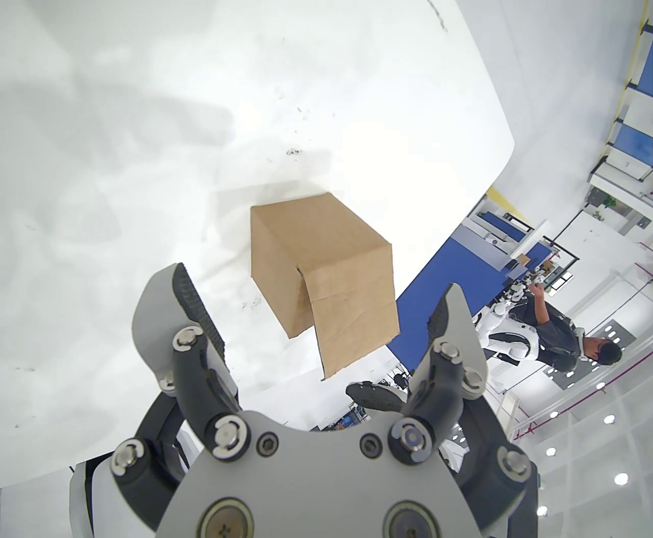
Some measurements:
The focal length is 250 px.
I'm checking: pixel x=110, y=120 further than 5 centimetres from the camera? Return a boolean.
True
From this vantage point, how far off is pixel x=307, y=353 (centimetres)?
~49.1 centimetres
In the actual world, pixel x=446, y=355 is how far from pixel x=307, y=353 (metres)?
~0.436 metres
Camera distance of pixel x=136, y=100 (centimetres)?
~11.2 centimetres
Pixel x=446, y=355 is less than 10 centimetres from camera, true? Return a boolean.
True
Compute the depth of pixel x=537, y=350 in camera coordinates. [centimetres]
~185.0 centimetres
